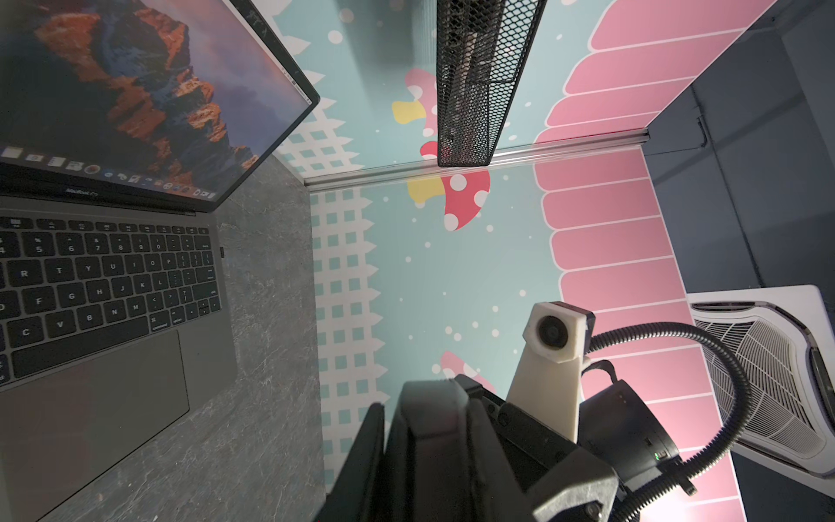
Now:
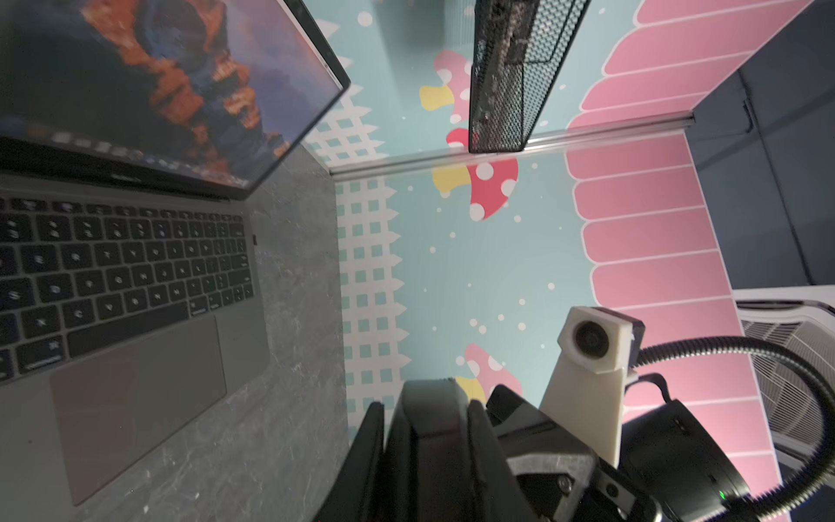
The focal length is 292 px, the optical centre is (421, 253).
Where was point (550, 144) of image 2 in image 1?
[519, 157]
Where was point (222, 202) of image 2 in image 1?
[187, 214]
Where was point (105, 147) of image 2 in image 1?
[59, 161]
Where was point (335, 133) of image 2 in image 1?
[309, 144]
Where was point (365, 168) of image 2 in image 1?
[341, 179]
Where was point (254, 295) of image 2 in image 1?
[221, 308]
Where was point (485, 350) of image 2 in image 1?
[460, 357]
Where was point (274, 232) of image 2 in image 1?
[244, 244]
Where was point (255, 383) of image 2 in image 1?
[222, 399]
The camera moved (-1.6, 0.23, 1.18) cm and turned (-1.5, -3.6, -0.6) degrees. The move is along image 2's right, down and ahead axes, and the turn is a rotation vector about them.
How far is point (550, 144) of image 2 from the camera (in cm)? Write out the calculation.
In image 1: (519, 157)
Lens distortion: small
Without the rotation = (519, 157) rotated by (1.5, 3.6, 0.6) degrees = (542, 147)
Parallax in x = 542 − 550 = -8 px, too small to triangulate
Depth ≈ 77.5 cm
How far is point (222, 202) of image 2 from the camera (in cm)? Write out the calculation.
In image 1: (187, 214)
Lens distortion: small
Without the rotation = (187, 214) rotated by (1.5, 3.6, 0.6) degrees = (215, 206)
Parallax in x = 215 − 222 = -7 px, too small to triangulate
Depth ≈ 35.8 cm
